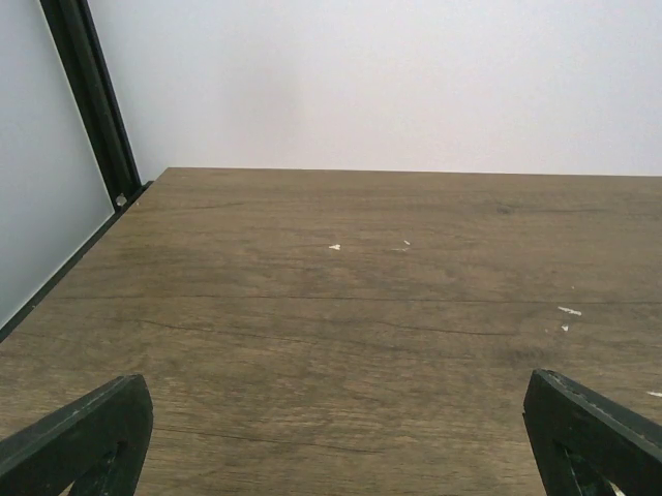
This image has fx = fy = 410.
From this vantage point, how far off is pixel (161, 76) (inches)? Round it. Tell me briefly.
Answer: About 17 in.
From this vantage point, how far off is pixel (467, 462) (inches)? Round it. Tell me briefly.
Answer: About 8 in.
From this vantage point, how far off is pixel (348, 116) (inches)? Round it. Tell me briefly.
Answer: About 18 in.
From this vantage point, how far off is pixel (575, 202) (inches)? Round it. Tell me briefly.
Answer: About 16 in.
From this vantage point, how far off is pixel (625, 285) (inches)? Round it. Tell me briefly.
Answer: About 12 in.
